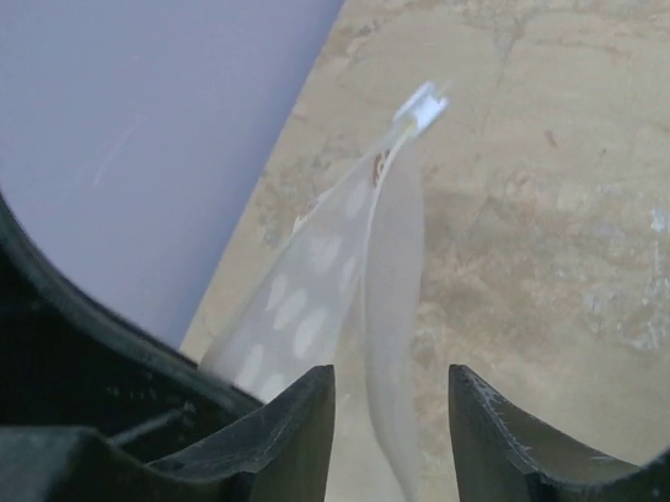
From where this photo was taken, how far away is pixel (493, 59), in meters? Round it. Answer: 0.37 m.
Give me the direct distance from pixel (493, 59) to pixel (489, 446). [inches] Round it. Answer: 14 in.
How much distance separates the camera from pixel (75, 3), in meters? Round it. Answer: 0.42 m.
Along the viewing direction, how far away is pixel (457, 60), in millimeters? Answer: 397 mm.
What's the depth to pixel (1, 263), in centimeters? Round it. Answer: 11 cm.
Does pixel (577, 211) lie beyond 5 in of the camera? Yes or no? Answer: Yes.
